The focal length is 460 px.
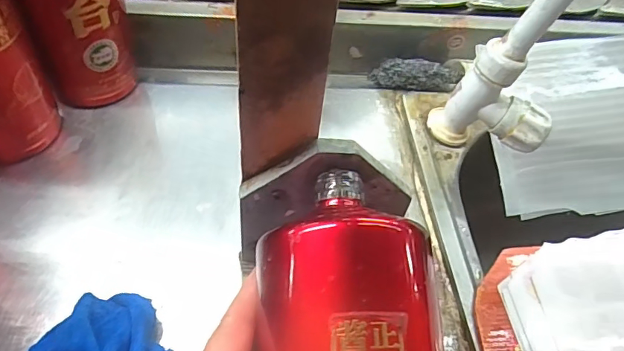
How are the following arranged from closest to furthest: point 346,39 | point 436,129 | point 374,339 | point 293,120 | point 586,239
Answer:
point 374,339
point 293,120
point 586,239
point 436,129
point 346,39

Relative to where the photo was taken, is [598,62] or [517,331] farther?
[598,62]

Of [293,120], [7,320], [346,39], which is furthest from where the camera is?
[346,39]

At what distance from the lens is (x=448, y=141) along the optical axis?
0.403m

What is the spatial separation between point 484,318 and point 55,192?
0.327 metres

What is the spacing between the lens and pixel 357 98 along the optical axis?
440 mm

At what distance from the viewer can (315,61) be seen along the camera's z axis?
197 mm

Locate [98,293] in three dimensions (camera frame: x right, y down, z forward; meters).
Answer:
(-0.142, 0.079, 0.307)

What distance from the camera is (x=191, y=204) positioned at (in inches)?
14.03

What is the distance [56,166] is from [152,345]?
179 millimetres

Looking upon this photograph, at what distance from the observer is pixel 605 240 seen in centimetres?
35.8

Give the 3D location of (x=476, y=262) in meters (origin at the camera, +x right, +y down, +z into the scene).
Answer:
(0.123, 0.065, 0.344)

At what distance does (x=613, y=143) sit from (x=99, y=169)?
47.6 cm

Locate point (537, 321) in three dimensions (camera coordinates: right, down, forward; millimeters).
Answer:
(152, 98, 309)

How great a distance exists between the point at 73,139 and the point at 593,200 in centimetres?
47.0

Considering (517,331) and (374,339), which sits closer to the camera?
(374,339)

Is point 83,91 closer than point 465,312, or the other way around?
point 465,312

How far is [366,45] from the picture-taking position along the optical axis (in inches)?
18.21

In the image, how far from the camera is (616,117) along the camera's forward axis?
1.490ft

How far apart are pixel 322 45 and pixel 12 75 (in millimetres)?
240

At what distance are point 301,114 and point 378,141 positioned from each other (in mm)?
203

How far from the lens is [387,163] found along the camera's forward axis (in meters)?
0.400

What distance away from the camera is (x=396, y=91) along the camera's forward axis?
44.2cm
